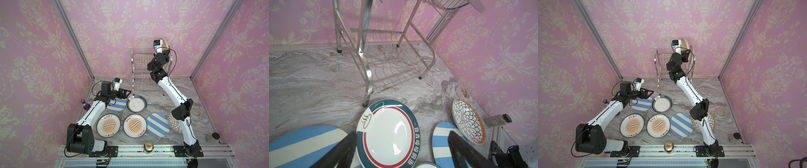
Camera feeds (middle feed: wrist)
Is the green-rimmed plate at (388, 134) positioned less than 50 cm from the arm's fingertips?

yes

